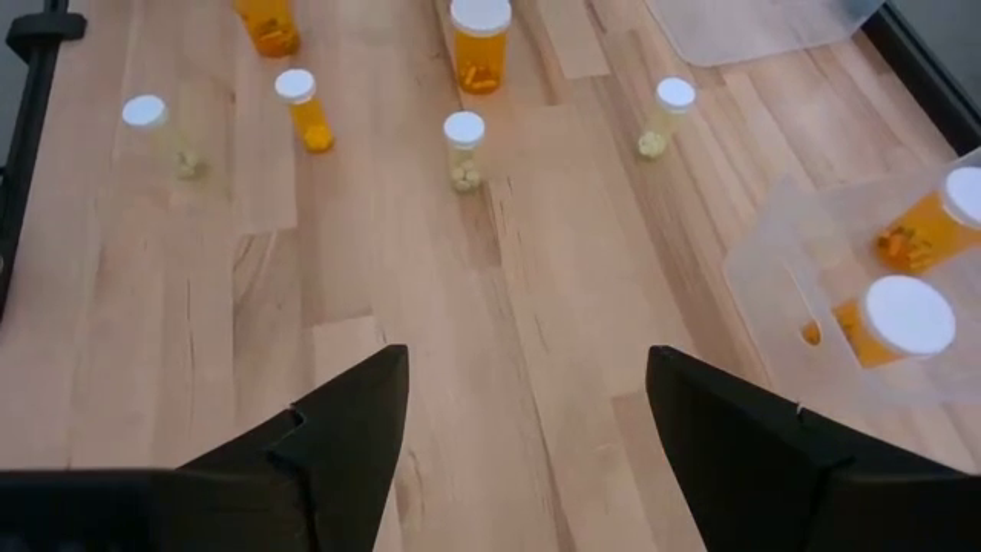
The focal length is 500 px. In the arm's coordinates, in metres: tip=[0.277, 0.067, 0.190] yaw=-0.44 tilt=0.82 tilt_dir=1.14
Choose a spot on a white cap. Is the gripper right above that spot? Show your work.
White cap: at (908, 313)
Spot straight below the gripper: (507, 468)
Error right in the image ≈ 0.216 m
Error up in the image ≈ 0.072 m
Image right, in the arm's axes = (cos(yaw), sin(yaw)) = (cos(-0.44), sin(-0.44)) = (0.905, -0.426)
Image up, in the arm's axes = (-sin(yaw), cos(yaw)) = (0.426, 0.905)
Move = error right × image right + error up × image up = 0.216 × (0.905, -0.426) + 0.072 × (0.426, 0.905) = (0.226, -0.027) m
Goal = tip + move = (0.277, 0.067) + (0.226, -0.027) = (0.503, 0.040) m
Distance to move = √(0.226² + (-0.027)²) = 0.228 m
Lined up (within 0.02 m)? 0.228 ≥ 0.02, so no
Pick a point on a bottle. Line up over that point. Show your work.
Bottle: at (295, 83)
Spot straight below the gripper: (507, 468)
Error right in the image ≈ -0.143 m
Error up in the image ≈ 0.239 m
Image right, in the arm's axes = (cos(yaw), sin(yaw)) = (cos(-0.44), sin(-0.44)) = (0.905, -0.426)
Image up, in the arm's axes = (-sin(yaw), cos(yaw)) = (0.426, 0.905)
Move = error right × image right + error up × image up = -0.143 × (0.905, -0.426) + 0.239 × (0.426, 0.905) = (-0.028, 0.277) m
Goal = tip + move = (0.277, 0.067) + (-0.028, 0.277) = (0.249, 0.344) m
Distance to move = √((-0.028)² + 0.277²) = 0.278 m
Lined up before the move (within 0.02 m)? 0.278 ≥ 0.02, so no
